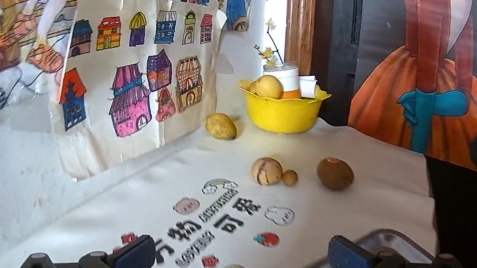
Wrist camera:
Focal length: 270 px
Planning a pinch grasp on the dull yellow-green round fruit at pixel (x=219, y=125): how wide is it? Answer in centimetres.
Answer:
6.5
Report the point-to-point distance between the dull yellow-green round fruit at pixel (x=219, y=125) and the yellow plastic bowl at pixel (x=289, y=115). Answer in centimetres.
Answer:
15.2
